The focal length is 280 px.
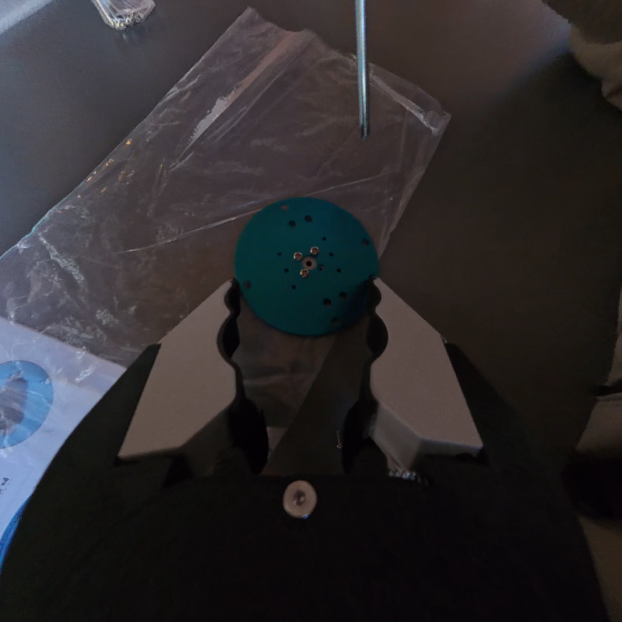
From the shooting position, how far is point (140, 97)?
0.590ft

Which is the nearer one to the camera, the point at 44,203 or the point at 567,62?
the point at 44,203

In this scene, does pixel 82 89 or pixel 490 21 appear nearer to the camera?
pixel 82 89

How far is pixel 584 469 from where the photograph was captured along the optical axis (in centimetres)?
14.1

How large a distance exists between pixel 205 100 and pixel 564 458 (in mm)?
294

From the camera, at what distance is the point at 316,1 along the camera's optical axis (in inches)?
8.25

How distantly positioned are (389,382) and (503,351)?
0.370ft

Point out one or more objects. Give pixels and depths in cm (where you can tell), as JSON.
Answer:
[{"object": "large clear plastic bag", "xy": [226, 174]}, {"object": "round blue disc", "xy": [307, 266], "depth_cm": 15.0}]

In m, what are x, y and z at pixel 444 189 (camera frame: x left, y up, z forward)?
(-0.085, 0.077, 0.177)

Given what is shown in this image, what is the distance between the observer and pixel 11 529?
0.12 metres

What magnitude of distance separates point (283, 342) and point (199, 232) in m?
0.08

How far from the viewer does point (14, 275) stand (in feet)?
0.48

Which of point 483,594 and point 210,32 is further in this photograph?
point 210,32

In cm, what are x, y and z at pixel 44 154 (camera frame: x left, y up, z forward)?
(16.3, 9.6, 16.6)

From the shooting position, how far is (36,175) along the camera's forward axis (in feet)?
0.53

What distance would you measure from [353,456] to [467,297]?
0.11 metres

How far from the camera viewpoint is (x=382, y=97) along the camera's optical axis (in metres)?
0.19

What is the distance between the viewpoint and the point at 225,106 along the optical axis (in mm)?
182
